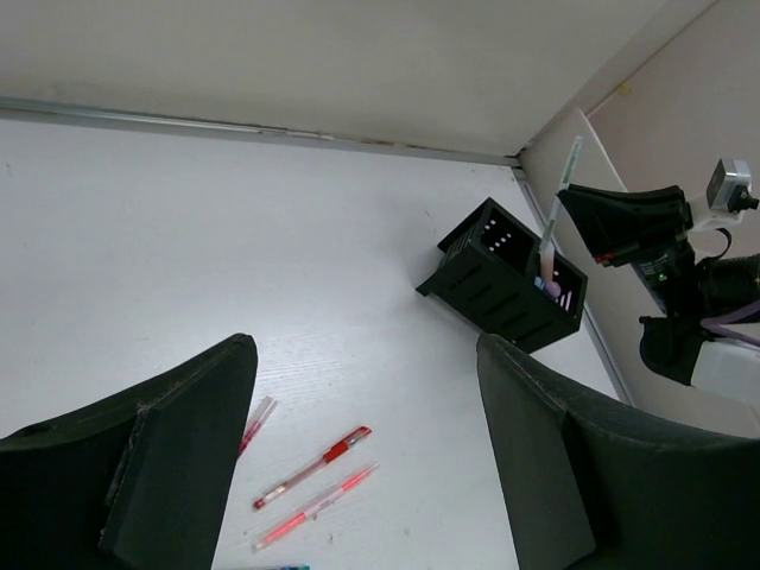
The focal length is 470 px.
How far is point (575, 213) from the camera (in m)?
0.519
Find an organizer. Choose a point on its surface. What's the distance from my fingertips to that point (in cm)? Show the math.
Where the fingertips would meet: pixel (365, 342), depth ≈ 14.9 cm
Organizer: pixel (483, 278), depth ≈ 60.3 cm
Ahead = object depth − fingertip depth = 60.3 − 14.9 = 45.4 cm
Right of the fingertips ≈ 13.6 cm
Down from the fingertips ≈ -3.3 cm
Straight-line distance = √(ahead² + right² + down²) = √(45.4² + 13.6² + (-3.3)²) = 47.5 cm
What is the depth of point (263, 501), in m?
0.453
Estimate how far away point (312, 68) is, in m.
0.615
